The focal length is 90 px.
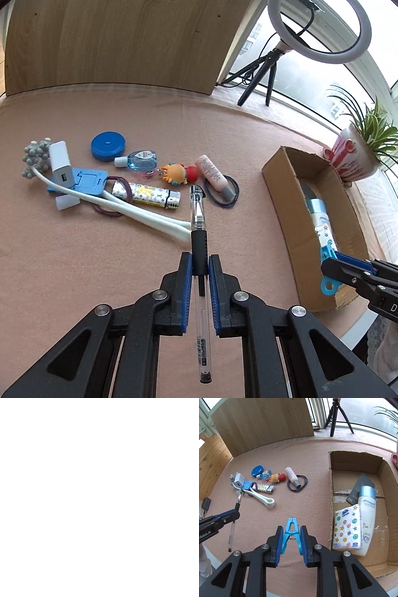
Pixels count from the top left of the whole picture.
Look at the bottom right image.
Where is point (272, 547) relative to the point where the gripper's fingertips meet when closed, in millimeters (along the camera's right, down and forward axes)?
(-14, -2, -54)

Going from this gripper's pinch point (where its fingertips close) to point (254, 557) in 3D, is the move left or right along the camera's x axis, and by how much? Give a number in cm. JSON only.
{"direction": "left", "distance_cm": 2.5}

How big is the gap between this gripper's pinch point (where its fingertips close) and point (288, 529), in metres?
0.020

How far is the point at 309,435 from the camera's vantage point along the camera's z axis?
1.218 feet

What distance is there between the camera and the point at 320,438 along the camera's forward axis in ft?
1.132

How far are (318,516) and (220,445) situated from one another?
76.1 cm

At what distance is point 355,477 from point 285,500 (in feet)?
0.646

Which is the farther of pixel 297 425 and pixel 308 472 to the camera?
pixel 297 425

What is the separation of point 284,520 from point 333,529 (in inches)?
4.41

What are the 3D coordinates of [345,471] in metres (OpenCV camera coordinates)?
(0.130, -0.074, 0.232)

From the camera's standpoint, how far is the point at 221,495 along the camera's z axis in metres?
0.340

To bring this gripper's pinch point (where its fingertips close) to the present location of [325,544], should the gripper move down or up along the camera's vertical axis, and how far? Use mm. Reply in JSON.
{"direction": "down", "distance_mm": 48}

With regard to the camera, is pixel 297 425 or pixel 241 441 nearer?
pixel 297 425

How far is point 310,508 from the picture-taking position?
0.213 meters

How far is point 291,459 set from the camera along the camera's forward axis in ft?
1.021

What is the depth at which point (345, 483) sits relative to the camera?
215mm

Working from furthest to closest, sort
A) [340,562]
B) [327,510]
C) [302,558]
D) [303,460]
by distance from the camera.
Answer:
[303,460] > [327,510] > [302,558] > [340,562]

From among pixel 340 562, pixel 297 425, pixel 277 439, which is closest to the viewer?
pixel 340 562

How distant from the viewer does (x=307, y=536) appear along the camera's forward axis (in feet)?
0.293

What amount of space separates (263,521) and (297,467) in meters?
0.188

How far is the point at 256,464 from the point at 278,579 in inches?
16.29

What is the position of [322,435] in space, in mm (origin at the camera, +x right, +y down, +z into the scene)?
(112, -286, 359)

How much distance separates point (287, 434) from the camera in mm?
379

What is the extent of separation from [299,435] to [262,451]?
195 millimetres

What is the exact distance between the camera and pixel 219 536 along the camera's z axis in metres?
0.237

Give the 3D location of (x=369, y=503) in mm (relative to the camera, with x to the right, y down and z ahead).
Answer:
(141, 9, 146)

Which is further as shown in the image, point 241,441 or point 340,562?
point 241,441
